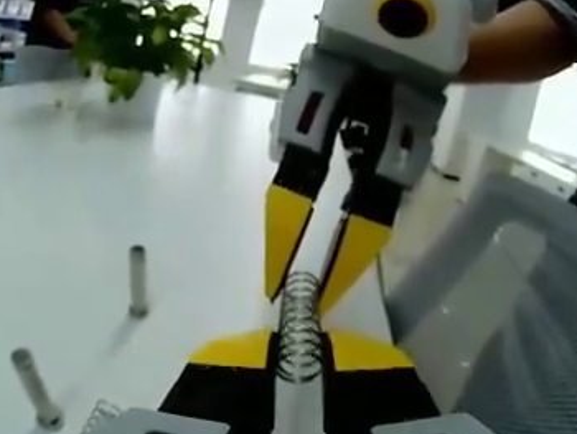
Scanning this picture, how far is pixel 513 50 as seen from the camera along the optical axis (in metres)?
0.26

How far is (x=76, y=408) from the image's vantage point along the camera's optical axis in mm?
153

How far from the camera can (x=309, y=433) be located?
0.18 metres

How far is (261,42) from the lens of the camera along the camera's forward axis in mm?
4342

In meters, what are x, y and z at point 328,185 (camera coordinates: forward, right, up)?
(0.632, 0.073, 0.057)

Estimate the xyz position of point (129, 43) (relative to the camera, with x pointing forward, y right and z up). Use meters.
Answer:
(0.637, -0.355, 0.364)

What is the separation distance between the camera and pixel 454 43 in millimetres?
134

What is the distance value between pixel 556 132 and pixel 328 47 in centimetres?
420.5

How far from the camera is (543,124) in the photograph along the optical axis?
3.18 m

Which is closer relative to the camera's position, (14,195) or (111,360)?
(111,360)

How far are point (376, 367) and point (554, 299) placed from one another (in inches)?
7.92

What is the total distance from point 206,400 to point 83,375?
0.534 ft

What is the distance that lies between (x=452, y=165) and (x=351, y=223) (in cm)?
450.3

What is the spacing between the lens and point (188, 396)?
0.07 metres

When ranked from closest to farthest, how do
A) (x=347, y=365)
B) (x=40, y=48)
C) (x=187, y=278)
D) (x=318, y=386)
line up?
1. (x=347, y=365)
2. (x=318, y=386)
3. (x=187, y=278)
4. (x=40, y=48)

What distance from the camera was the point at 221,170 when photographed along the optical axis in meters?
0.59

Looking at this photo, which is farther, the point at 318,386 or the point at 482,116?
the point at 482,116

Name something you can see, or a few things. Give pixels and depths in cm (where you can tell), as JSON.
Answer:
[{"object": "upright pin", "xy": [139, 283], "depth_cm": 23.3}, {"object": "loose spring", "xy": [98, 419]}]
